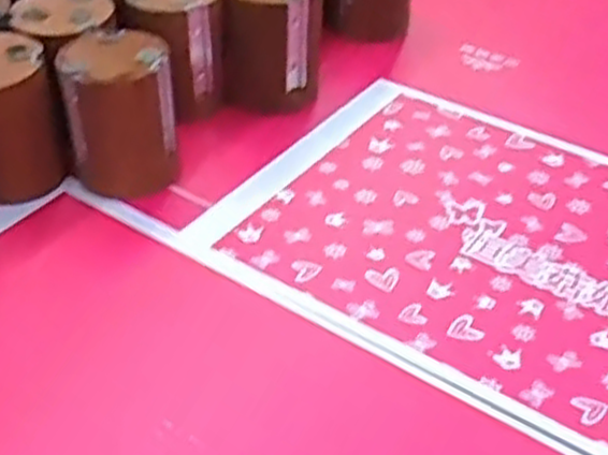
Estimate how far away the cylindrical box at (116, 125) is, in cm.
62.3
